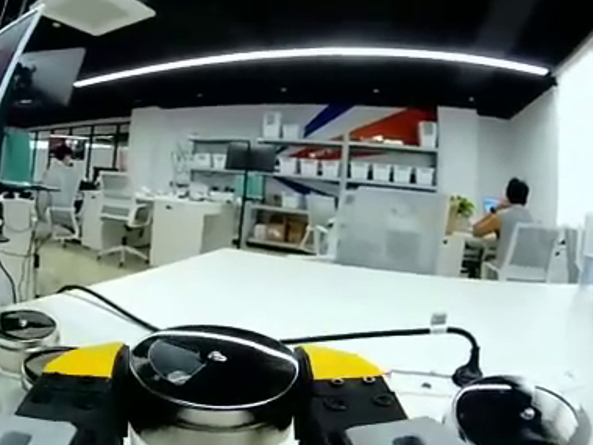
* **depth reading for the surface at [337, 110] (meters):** 5.07
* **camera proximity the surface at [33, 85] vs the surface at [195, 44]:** surface at [33, 85]
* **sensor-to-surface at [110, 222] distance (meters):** 3.20
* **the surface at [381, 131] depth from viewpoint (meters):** 4.85
